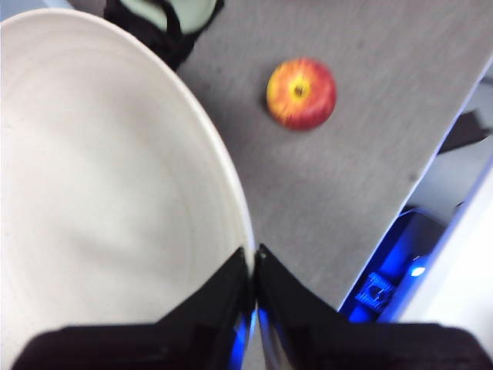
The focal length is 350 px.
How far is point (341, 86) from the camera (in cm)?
39.9
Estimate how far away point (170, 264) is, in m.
0.173
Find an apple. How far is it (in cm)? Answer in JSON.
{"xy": [302, 84], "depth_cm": 36.5}
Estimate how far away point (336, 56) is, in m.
0.408
